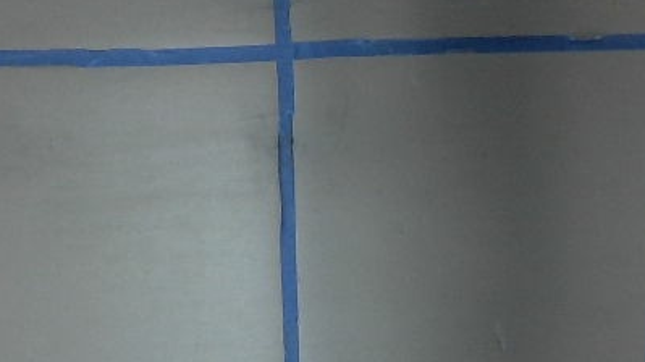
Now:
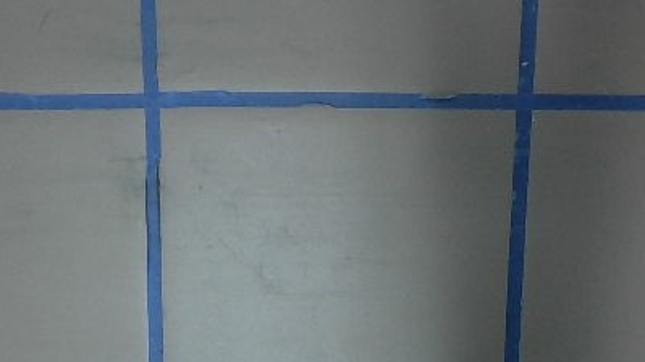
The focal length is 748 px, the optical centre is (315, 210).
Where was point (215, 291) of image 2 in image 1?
[353, 253]
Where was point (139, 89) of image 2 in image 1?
[271, 40]
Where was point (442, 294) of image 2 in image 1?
[588, 244]
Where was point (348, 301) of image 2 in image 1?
[492, 256]
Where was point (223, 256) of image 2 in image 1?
[361, 215]
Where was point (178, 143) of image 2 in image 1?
[312, 96]
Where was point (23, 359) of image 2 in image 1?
[145, 336]
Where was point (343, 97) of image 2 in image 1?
[487, 42]
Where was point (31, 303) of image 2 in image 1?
[153, 275]
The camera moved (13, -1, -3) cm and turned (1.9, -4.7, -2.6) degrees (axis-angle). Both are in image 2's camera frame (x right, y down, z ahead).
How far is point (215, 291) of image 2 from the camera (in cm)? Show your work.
In image 1: (353, 253)
Lens distortion: small
Corrected for the turn = (353, 253) rotated by (-1.9, 4.7, 2.6) degrees = (412, 281)
Parallax in x = 412 - 215 = 197 px
Pixels from centre = 412 - 315 = 97 px
Depth = (focal length × move right - pixels from centre × move ahead) / parallax = (748 × 13 - 97 × (-3)) / 197 = (9724 - (-291)) / 197 = 10015 / 197 = 50.8 cm
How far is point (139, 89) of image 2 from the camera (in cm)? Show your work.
In image 1: (271, 40)
Lens distortion: small
Corrected for the turn = (271, 40) rotated by (-1.9, 4.7, 2.6) degrees = (340, 66)
Parallax in x = 340 - 139 = 201 px
Pixels from centre = 340 - 315 = 25 px
Depth = (focal length × move right - pixels from centre × move ahead) / parallax = (748 × 13 - 25 × (-3)) / 201 = (9724 - (-75)) / 201 = 9799 / 201 = 48.8 cm
